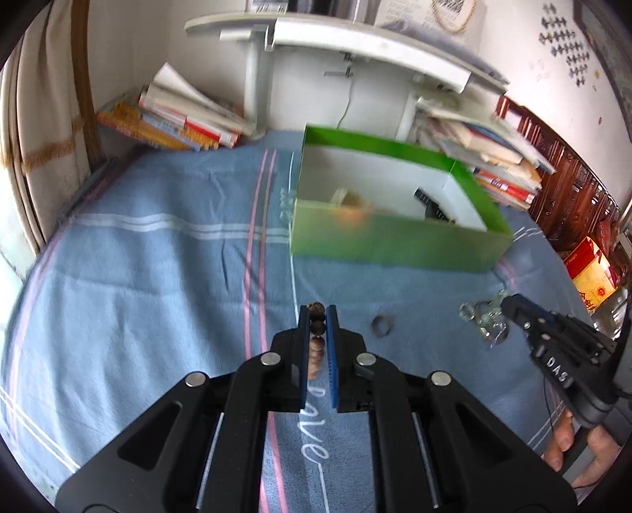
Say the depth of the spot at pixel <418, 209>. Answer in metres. About 0.350 metres
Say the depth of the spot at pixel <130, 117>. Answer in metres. About 0.302 metres
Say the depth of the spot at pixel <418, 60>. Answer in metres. About 0.200 metres
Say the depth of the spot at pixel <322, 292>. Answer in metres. About 0.236 metres
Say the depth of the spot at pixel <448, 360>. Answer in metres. About 0.198 metres
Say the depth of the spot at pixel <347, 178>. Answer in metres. About 0.374 metres
